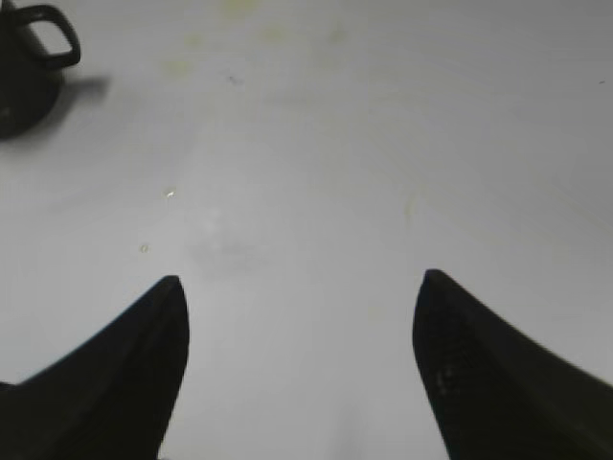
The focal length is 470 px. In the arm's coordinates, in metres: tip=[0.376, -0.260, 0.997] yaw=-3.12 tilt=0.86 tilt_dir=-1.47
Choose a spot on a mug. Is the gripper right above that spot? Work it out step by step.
Mug: at (28, 67)
Where the gripper would land: (325, 383)
Gap right in the picture ≈ -0.213 m
Gap up in the picture ≈ 0.220 m
Picture right, in the arm's axes = (cos(yaw), sin(yaw)) = (cos(-3.12), sin(-3.12)) = (-1.000, -0.022)
Picture up, in the arm's axes = (-sin(yaw), cos(yaw)) = (0.022, -1.000)
Move = gap right × picture right + gap up × picture up = -0.213 × (-1.000, -0.022) + 0.220 × (0.022, -1.000) = (0.218, -0.215) m
Target = tip + move = (0.376, -0.260) + (0.218, -0.215) = (0.594, -0.475) m
Distance to move = √(0.218² + (-0.215)²) = 0.306 m
Lined up (within 0.02 m)? 0.306 ≥ 0.02, so no
